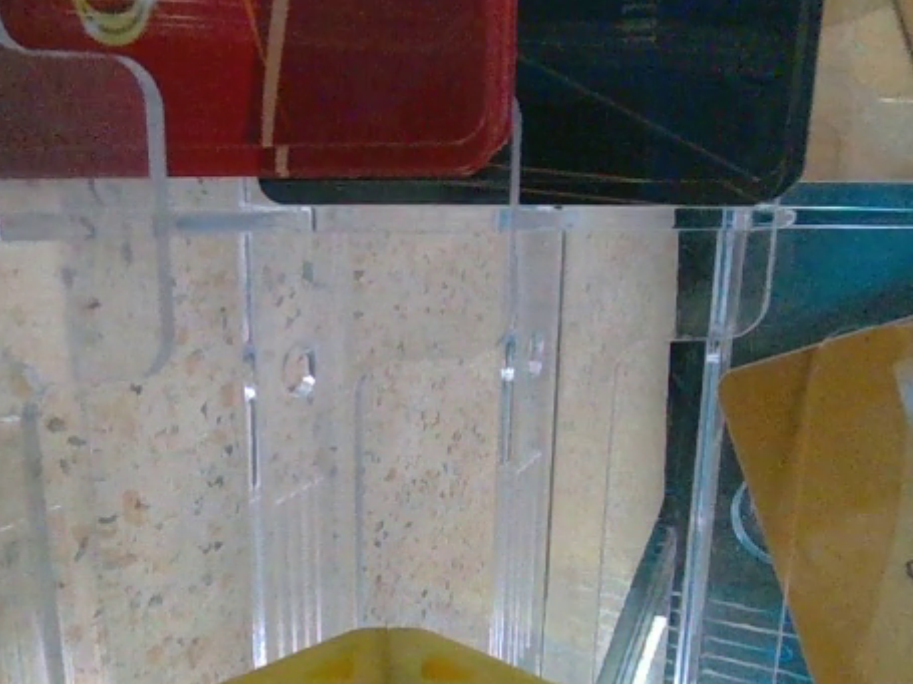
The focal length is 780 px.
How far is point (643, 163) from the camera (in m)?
0.08
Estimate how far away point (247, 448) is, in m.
0.13
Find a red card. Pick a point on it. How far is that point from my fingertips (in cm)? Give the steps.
Where the fingertips would meet: at (383, 670), depth ≈ 9.3 cm
Red card: at (314, 39), depth ≈ 6.7 cm
Forward = object depth - fingertip depth = 6.7 - 9.3 = -2.6 cm
Right of the fingertips ≈ -0.6 cm
Down from the fingertips ≈ -6.4 cm
Straight-line distance = sqrt(forward^2 + right^2 + down^2) = sqrt((-2.6)^2 + (-0.6)^2 + (-6.4)^2) = 6.9 cm
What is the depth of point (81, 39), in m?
0.07
